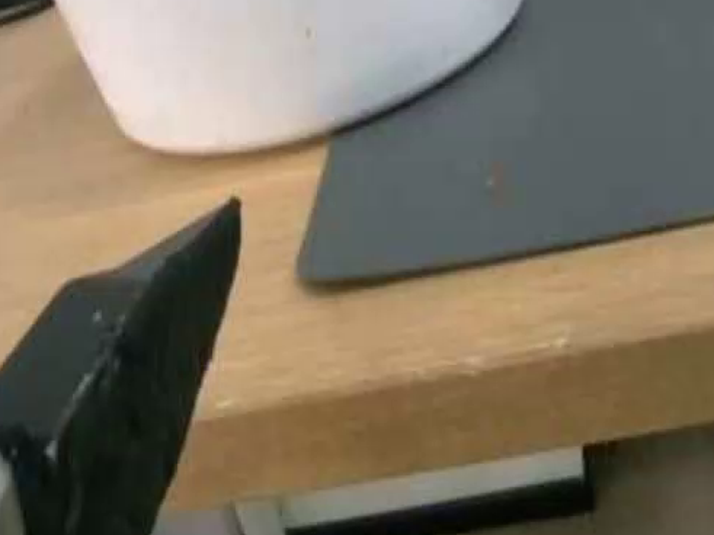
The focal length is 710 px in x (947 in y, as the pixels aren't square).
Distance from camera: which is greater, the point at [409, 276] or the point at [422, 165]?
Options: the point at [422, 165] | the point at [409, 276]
the point at [422, 165]

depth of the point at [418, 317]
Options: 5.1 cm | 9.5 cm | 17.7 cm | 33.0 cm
17.7 cm

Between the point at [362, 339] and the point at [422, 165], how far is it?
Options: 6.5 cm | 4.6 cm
6.5 cm

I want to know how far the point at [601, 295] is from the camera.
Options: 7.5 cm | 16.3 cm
16.3 cm

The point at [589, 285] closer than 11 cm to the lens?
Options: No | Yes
No

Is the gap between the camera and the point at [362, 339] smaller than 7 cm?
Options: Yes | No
No

